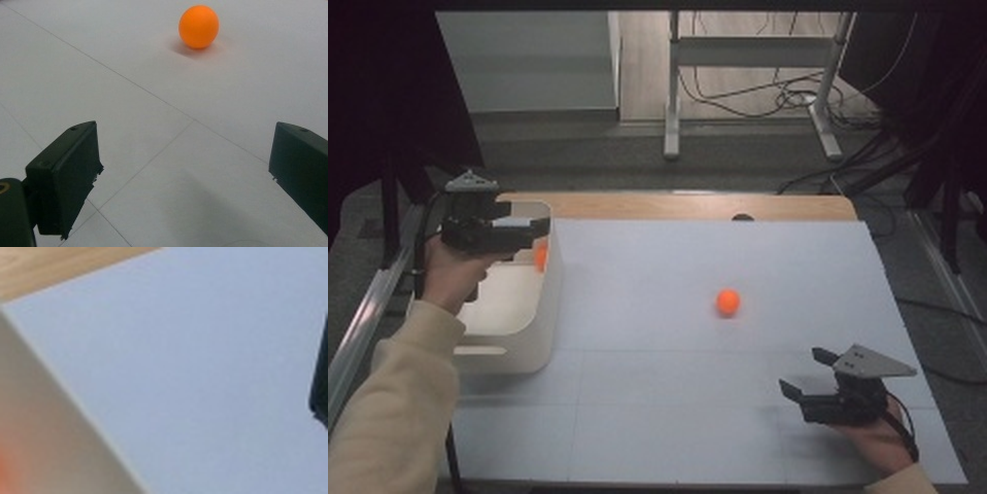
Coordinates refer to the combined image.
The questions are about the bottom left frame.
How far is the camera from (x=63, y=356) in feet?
1.172

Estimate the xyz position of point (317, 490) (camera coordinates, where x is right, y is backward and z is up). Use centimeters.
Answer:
(9.0, -33.9, -7.2)

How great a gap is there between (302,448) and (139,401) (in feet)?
0.349

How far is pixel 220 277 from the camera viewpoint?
43.7 centimetres

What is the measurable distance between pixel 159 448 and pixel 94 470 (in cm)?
16.0

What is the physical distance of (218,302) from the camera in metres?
0.419

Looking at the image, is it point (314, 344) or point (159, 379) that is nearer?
point (159, 379)

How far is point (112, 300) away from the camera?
39.8cm

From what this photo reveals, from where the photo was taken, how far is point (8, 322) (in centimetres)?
17.7

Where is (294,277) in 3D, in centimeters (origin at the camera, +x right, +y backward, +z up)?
(10.4, -45.6, 7.5)

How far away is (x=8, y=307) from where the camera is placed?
0.375 metres

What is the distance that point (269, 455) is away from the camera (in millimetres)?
347

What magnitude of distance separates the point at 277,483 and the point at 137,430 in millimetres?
90

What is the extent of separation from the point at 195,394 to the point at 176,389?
0.013 metres

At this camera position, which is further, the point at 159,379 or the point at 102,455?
the point at 159,379

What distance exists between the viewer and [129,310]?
39.6 cm

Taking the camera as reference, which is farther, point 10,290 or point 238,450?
point 10,290
